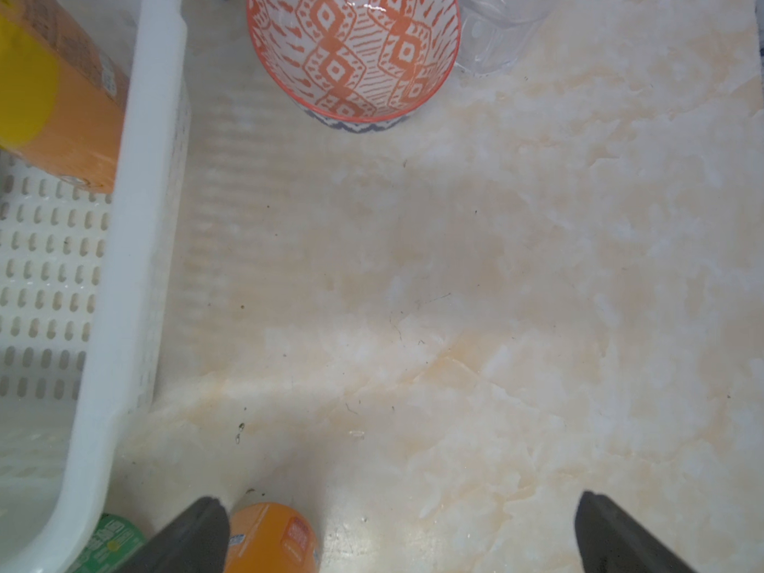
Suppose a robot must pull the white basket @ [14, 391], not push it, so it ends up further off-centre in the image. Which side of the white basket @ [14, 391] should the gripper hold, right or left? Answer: Left.
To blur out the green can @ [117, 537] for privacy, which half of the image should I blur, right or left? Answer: Left.
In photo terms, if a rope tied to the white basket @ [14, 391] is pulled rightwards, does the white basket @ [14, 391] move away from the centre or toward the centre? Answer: Toward the centre.
